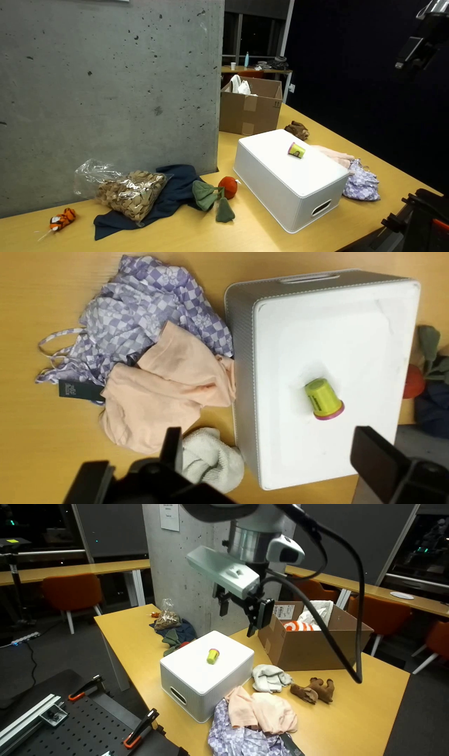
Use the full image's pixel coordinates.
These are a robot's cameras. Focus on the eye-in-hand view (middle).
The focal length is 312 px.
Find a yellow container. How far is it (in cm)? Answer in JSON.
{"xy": [323, 398], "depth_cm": 48.5}
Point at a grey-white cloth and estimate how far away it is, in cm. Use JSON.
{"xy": [214, 461], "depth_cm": 68.0}
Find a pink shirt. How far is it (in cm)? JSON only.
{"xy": [162, 393], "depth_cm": 55.4}
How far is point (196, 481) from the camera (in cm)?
69.8
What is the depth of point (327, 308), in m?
0.463
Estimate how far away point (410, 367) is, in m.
0.687
